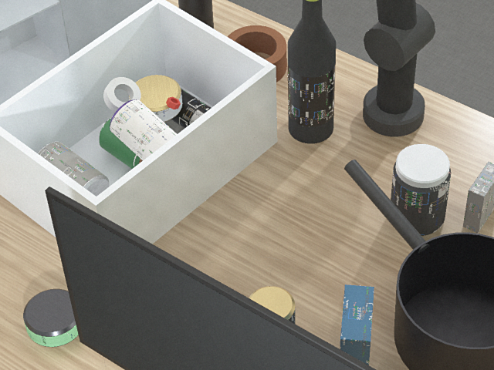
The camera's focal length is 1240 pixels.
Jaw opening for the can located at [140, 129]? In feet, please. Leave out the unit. 0.2
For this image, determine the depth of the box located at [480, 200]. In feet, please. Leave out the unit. 6.1
